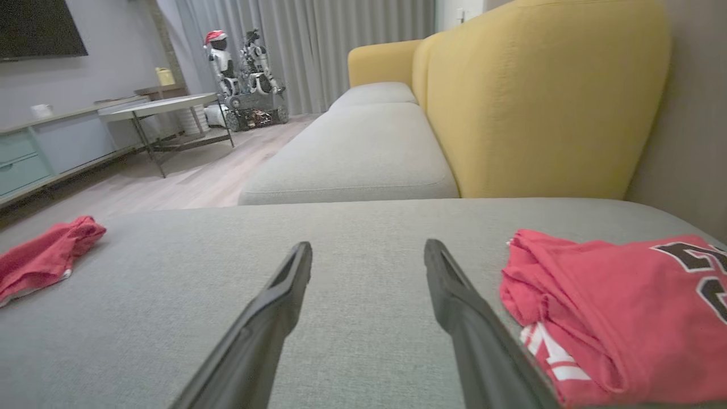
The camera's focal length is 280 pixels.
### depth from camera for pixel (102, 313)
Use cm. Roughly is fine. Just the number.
31

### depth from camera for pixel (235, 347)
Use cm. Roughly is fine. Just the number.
6

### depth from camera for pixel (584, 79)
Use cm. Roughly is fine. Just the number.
44

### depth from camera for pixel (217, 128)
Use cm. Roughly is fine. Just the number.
334

